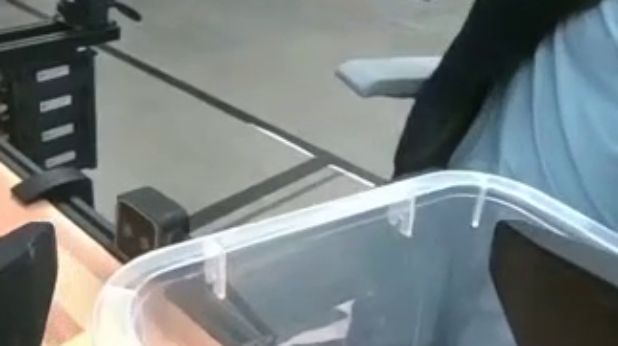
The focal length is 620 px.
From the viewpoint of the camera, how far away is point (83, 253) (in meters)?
0.424

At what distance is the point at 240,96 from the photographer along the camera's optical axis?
279.0 cm

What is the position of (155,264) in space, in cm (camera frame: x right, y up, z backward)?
(-4.9, -2.9, -19.6)

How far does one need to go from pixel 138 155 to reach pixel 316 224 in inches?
82.34

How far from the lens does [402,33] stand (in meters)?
3.860

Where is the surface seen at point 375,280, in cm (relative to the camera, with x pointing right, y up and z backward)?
(2.7, -4.4, -26.5)

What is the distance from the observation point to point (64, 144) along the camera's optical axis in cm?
80.5

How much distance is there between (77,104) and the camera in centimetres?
79.6

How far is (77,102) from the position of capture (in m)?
0.795

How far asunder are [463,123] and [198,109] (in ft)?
6.707

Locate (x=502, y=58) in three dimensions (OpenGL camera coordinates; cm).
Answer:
(18.9, 11.5, -64.0)

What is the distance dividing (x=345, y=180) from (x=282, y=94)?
78.1cm

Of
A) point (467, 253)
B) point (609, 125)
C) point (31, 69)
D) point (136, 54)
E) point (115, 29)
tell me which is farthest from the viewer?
point (136, 54)

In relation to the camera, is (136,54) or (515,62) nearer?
(515,62)

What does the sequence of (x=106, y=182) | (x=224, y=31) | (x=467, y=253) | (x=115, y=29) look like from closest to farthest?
(x=467, y=253), (x=115, y=29), (x=106, y=182), (x=224, y=31)

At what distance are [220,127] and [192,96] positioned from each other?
314mm

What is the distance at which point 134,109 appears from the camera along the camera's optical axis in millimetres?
2559

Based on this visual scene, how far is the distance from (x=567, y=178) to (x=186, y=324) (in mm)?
515

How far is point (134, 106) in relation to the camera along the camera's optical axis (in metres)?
2.578

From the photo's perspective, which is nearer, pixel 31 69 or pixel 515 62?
pixel 515 62

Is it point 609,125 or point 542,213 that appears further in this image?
point 609,125

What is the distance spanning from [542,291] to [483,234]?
184mm

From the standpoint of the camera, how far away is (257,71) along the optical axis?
3076mm
